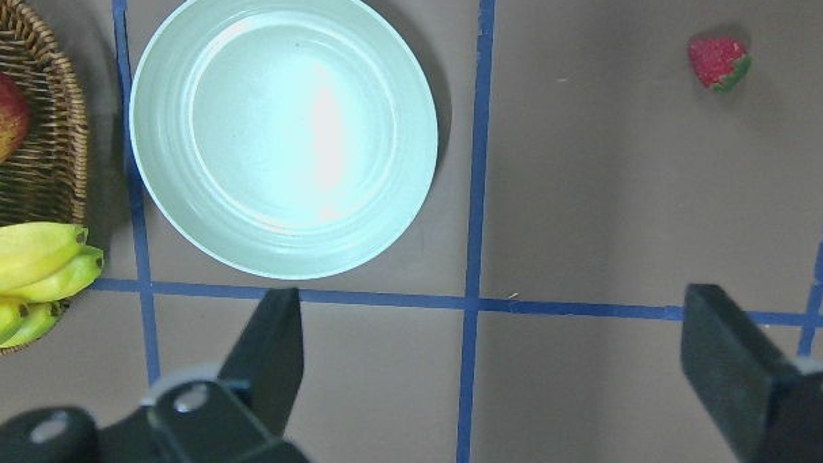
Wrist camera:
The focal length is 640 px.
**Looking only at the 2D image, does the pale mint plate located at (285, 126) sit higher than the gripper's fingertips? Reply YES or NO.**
YES

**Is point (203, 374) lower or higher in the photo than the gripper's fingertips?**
Lower

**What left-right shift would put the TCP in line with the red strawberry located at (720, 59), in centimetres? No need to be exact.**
Right 14 centimetres

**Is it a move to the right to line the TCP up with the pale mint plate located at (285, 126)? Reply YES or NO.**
NO

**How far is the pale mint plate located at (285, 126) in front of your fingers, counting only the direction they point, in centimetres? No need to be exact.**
~26 centimetres

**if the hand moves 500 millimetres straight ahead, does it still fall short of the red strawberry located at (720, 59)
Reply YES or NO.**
NO

